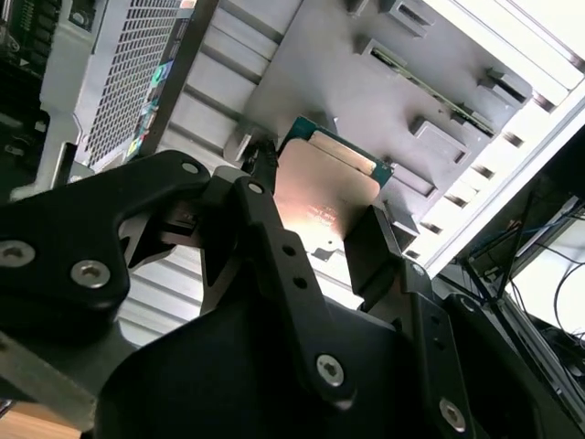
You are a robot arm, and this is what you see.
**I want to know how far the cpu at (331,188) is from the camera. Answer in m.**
0.150 metres from the camera.

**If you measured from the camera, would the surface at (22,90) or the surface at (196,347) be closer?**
Looks like the surface at (196,347).

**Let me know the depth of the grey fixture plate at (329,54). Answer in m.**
It's about 0.312 metres away.

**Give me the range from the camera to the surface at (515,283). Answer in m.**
Depth: 1.339 metres.

